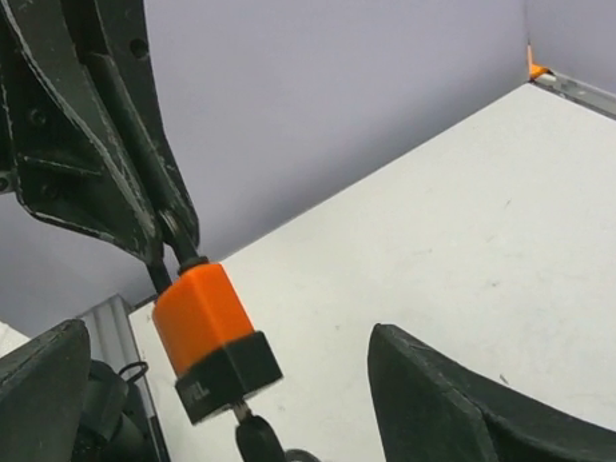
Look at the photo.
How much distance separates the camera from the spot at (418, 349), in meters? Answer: About 0.124 meters.
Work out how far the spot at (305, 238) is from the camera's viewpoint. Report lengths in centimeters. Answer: About 84.0 centimeters.
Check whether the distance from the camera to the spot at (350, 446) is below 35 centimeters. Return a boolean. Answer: False
